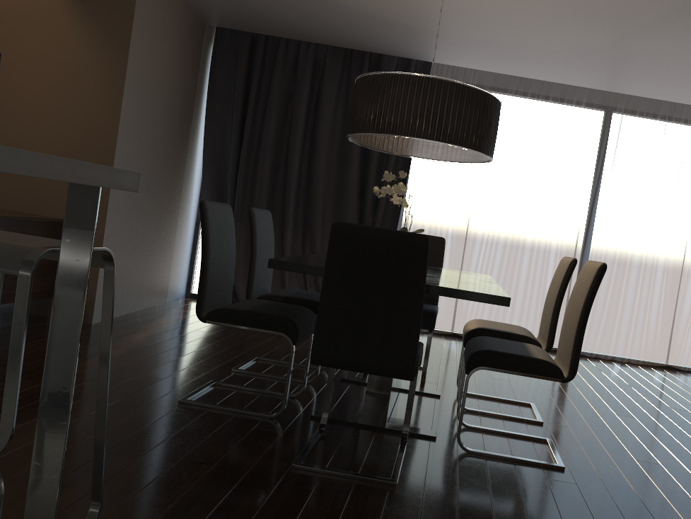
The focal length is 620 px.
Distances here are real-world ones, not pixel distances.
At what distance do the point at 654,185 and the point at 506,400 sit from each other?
324 centimetres

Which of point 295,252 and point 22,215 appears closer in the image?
point 22,215

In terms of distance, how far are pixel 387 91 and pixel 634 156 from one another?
3.83 meters

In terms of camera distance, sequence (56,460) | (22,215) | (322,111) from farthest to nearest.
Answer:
(322,111) > (22,215) > (56,460)

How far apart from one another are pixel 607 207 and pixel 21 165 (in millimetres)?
5768

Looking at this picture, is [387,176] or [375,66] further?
[375,66]

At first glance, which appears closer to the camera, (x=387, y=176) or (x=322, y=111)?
(x=387, y=176)

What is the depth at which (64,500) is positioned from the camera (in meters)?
2.01

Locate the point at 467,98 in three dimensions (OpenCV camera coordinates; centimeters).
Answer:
(59, -79, 298)

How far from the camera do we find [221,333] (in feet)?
15.8

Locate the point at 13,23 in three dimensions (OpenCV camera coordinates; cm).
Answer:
(-224, -161, 455)

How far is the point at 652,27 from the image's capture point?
378cm

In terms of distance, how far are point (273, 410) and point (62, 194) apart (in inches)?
95.3

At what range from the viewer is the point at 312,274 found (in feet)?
8.79

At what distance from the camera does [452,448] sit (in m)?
2.87

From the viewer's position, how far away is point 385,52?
5484 millimetres

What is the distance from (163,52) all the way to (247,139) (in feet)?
3.88

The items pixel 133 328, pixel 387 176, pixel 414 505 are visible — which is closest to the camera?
pixel 414 505

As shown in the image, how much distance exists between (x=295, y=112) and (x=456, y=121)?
310 centimetres

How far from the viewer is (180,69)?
532 cm

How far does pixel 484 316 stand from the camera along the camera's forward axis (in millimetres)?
6059

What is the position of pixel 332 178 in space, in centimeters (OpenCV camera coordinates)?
(-11, -77, 597)

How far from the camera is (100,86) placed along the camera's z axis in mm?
4454
